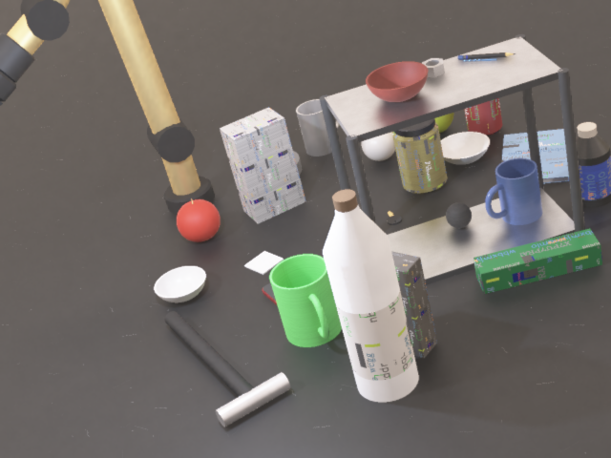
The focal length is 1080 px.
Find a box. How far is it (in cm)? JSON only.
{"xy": [537, 260], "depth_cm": 162.5}
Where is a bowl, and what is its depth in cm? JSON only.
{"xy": [180, 283], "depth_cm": 185.0}
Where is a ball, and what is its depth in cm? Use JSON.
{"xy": [379, 147], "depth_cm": 202.8}
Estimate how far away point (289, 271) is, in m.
1.656
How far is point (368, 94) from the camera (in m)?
1.650
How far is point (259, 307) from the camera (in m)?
1.749
